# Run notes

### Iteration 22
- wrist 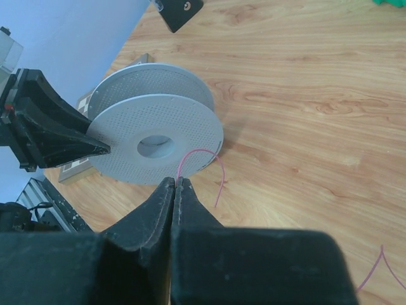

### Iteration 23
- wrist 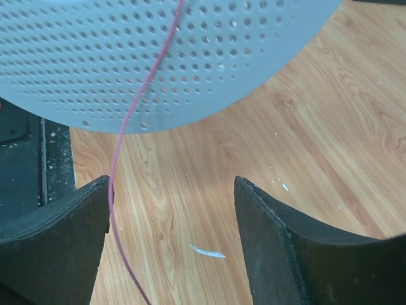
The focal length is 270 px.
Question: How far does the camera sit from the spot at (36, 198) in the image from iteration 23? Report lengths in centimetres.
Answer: 27.5 cm

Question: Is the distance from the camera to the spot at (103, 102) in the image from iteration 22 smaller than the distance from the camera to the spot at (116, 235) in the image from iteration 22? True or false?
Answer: False

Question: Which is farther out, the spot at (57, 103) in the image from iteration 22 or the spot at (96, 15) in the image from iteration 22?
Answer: The spot at (96, 15) in the image from iteration 22

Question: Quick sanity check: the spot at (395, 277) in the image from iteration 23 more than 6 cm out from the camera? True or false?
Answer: False

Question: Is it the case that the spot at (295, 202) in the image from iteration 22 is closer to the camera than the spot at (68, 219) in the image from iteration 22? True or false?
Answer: True

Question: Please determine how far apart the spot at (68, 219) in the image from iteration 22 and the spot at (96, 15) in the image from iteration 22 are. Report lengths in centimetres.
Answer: 60.6 cm

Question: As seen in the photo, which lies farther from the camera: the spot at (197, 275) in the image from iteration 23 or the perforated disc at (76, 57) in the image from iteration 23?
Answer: The spot at (197, 275) in the image from iteration 23

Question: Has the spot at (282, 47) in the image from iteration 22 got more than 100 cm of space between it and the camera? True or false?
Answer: False

